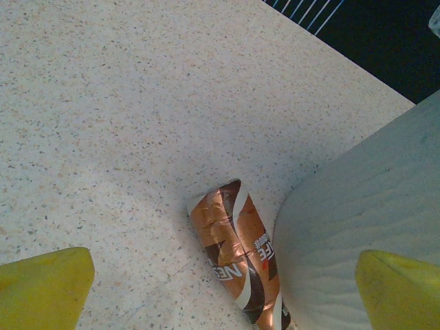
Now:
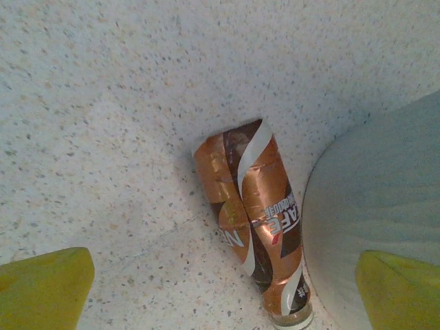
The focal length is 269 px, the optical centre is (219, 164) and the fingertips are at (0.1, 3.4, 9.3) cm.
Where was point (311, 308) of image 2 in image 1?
[293, 329]
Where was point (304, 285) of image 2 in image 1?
[285, 307]
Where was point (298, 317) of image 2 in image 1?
out of view
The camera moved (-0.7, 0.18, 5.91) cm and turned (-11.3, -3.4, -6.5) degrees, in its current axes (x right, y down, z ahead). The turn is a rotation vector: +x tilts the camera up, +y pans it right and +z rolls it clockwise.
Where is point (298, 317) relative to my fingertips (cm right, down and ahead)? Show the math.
Match in image 1: out of view, so can't triangulate
Estimated depth ≈ 18.9 cm
Right of the camera ≈ 5.6 cm
Down from the camera ≈ 10.9 cm
Offset = (right, down, depth) - fingertips = (5.6, 10.9, 18.9) - (0.1, 3.4, 9.3) = (5.5, 7.5, 9.6) cm
Between the fingers? no
